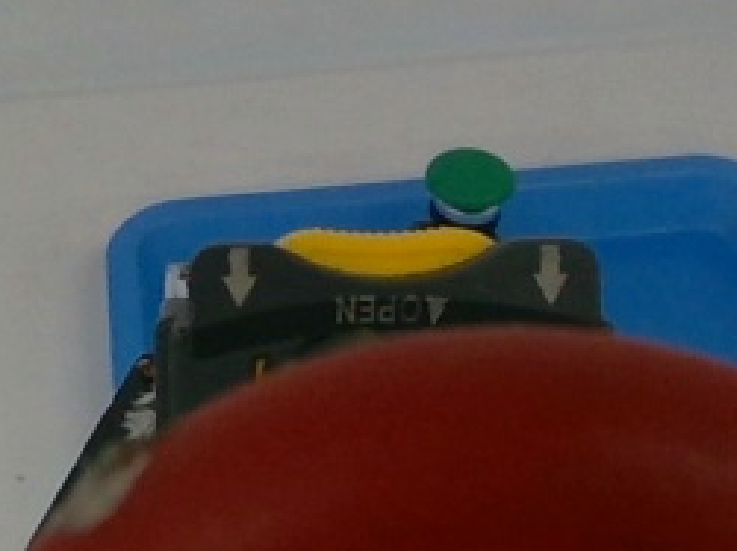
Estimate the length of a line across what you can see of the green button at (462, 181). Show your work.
Physical size ~ 3.8 cm
Endpoints: (425, 181), (514, 181)
Size in pixels = 514 - 425 = 89 px
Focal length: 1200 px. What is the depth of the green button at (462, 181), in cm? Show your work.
Depth = focal length * physical size / size in pixels = 1200 * 3.8 / 89 = 51.2 cm
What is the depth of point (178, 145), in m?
0.66
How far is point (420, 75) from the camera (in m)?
0.72
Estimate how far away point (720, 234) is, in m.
0.59
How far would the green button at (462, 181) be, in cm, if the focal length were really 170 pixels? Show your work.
Depth = focal length * physical size / size in pixels = 170 * 3.8 / 89 = 7.3 cm
